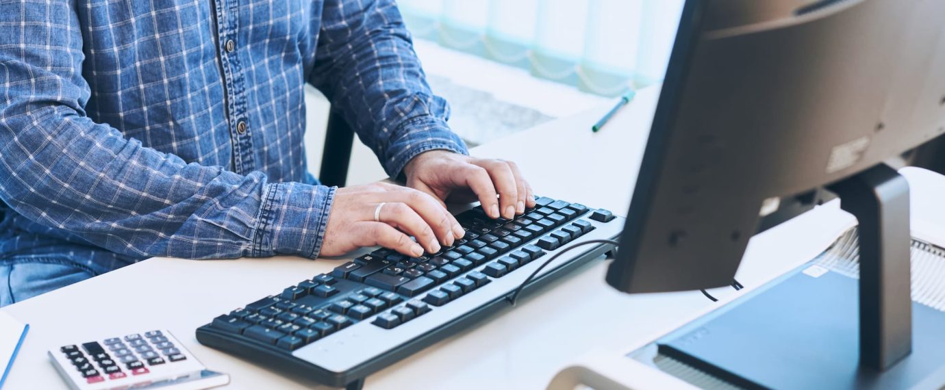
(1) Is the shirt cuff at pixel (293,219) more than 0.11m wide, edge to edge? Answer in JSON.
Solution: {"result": false}
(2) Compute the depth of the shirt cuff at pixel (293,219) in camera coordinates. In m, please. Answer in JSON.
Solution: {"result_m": 1.49}
